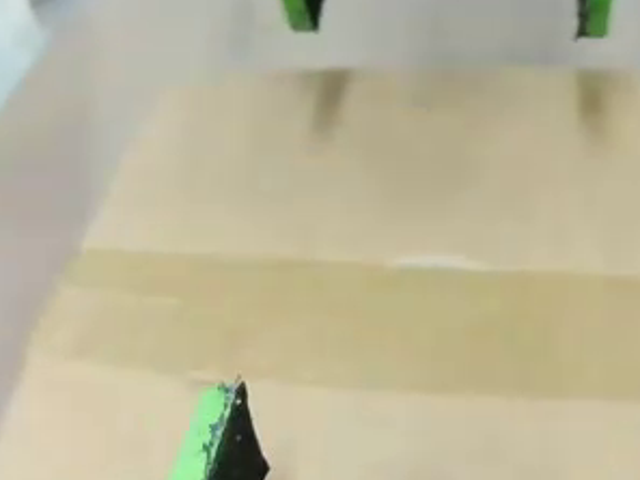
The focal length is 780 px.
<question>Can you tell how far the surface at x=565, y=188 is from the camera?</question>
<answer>23.2cm.</answer>
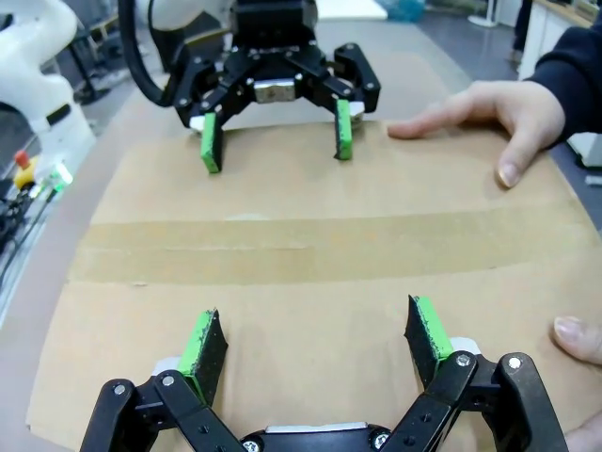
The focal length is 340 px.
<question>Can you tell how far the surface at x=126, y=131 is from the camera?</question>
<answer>50.4cm.</answer>
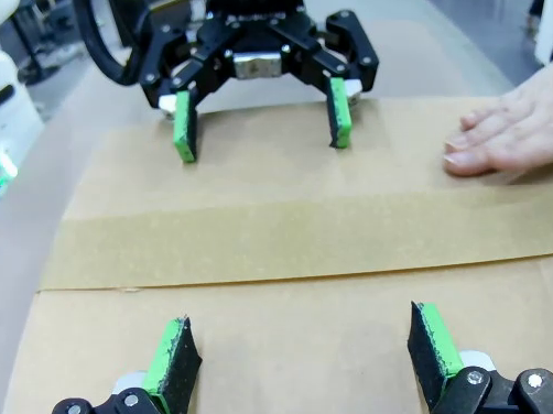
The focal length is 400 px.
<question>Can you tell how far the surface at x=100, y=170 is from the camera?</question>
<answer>23.9cm.</answer>
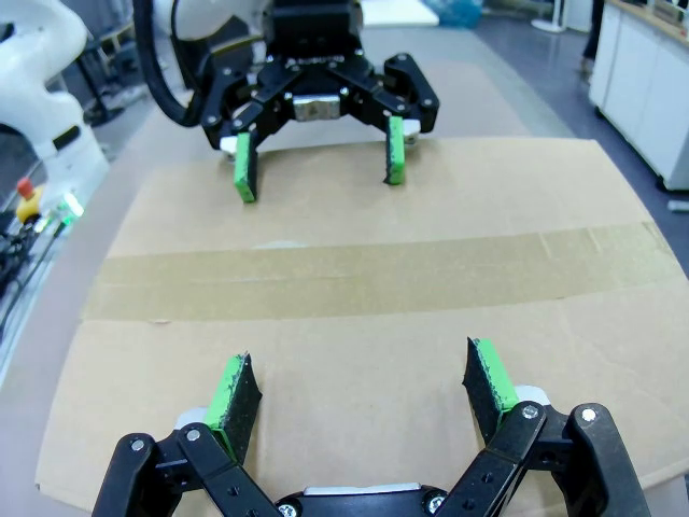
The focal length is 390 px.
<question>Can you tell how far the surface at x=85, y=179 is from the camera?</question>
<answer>56.8cm.</answer>
